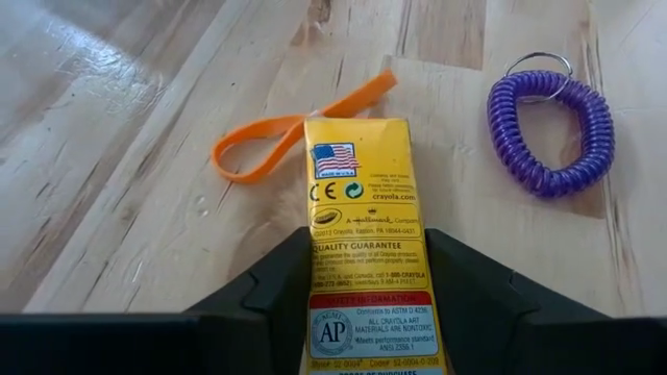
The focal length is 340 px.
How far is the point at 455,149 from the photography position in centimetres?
13.4

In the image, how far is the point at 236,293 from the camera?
0.214 feet

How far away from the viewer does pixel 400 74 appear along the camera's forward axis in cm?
15.0

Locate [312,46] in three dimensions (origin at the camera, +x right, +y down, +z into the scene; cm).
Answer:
(-1.1, -6.7, 15.5)

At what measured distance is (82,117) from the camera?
13.1 cm

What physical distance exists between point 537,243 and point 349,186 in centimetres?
7.0

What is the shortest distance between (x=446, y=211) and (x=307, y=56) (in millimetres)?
91

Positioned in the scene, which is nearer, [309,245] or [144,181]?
[309,245]

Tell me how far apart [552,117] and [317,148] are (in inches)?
4.09

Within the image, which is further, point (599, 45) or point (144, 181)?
point (599, 45)

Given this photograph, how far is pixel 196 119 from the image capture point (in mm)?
133

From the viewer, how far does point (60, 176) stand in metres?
0.119

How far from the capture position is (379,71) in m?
0.151

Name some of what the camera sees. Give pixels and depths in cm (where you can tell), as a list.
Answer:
- yellow crayon packet (363,225): 10.2 cm
- orange band (281,135)

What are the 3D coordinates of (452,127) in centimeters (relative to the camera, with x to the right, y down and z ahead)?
(4.8, -2.6, 13.9)

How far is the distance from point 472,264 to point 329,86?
0.319ft

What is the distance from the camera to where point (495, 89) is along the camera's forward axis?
139mm

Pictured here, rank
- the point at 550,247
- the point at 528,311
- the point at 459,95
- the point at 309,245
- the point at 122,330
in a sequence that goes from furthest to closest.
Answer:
the point at 459,95 > the point at 550,247 > the point at 309,245 > the point at 528,311 > the point at 122,330
